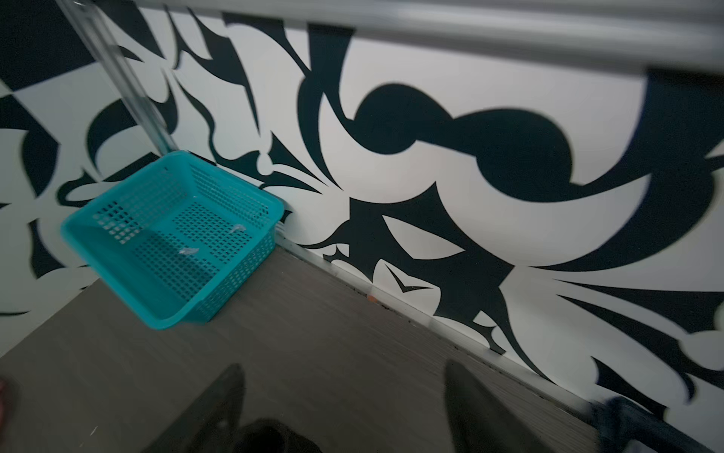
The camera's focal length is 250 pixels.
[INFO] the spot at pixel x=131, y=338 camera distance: 445 mm.
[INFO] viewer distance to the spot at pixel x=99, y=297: 493 mm.
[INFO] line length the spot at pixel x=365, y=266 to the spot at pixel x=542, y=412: 326 mm.
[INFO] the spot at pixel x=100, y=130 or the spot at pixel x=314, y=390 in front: The spot at pixel x=314, y=390.
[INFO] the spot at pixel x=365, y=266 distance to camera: 486 mm.
